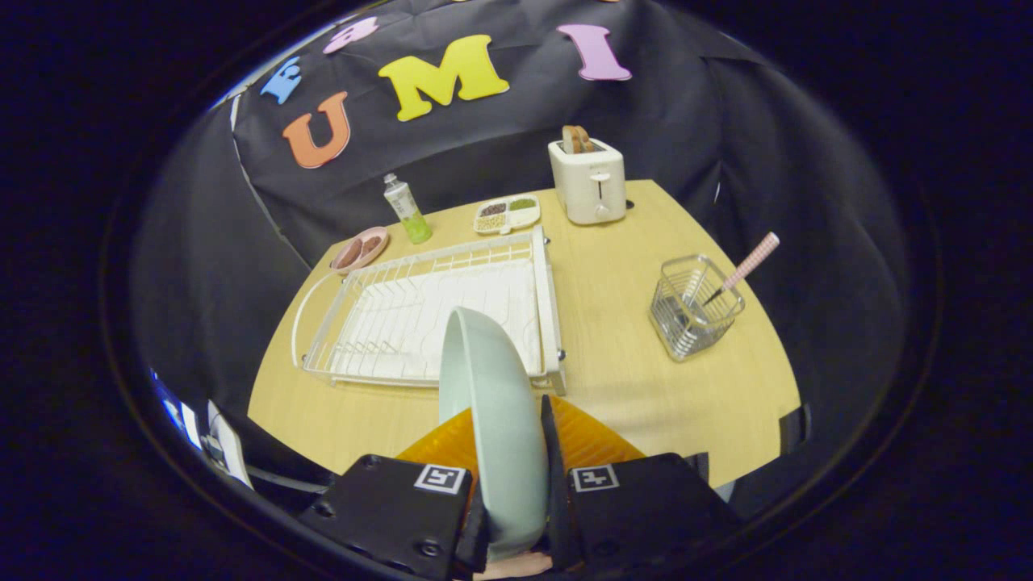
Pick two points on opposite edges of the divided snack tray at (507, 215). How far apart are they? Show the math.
Physical span ≈ 16.9 cm
Opposite edges: (473, 222), (540, 208)
Span in the image = sqrt((540 - 473)^2 + (222 - 208)^2) = 68 px
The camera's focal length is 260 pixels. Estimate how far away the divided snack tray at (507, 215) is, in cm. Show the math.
Distance = focal length * physical span / span in the image = 260 * 16.9 / 68 = 64.6 cm
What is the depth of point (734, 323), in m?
0.288
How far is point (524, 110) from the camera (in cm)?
54.9
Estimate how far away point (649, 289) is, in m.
0.373
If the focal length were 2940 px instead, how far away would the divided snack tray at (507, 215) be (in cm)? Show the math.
Distance = focal length * physical span / span in the image = 2940 * 16.9 / 68 = 730.7 cm
